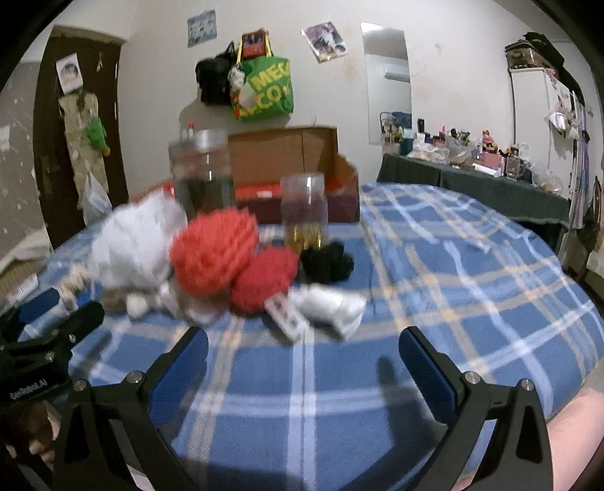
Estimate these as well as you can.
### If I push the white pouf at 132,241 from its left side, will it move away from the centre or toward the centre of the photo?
toward the centre

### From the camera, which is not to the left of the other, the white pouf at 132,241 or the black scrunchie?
the black scrunchie

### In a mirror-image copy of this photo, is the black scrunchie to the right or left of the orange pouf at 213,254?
left

